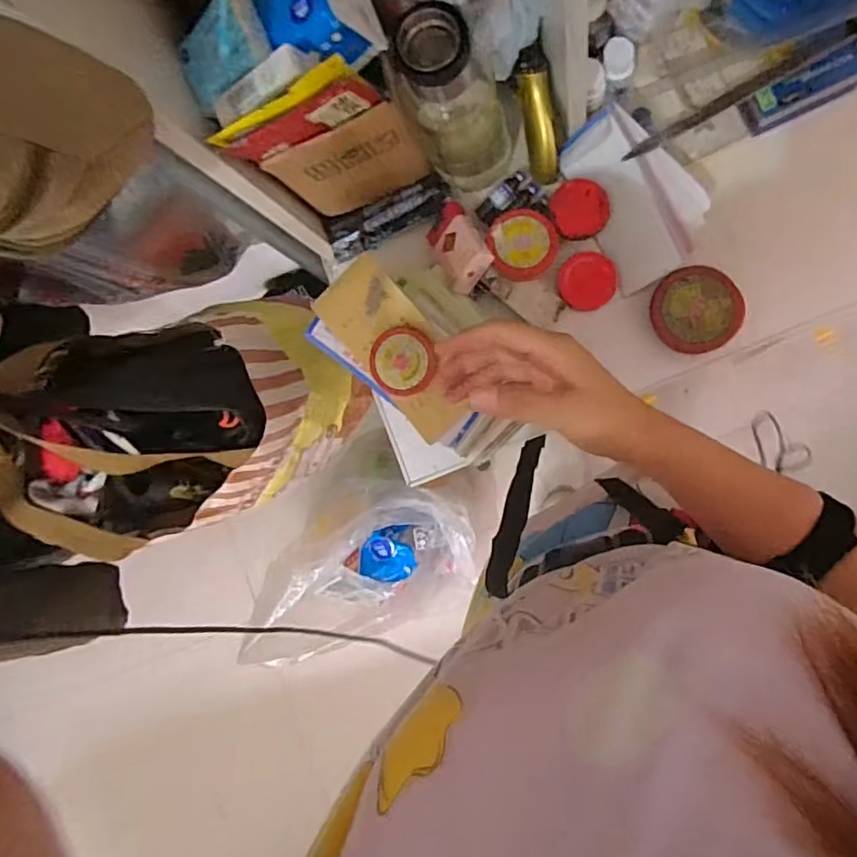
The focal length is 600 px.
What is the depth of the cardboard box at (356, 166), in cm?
56.0
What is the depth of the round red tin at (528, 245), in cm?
64.3
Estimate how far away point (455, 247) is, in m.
0.623
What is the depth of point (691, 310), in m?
0.603
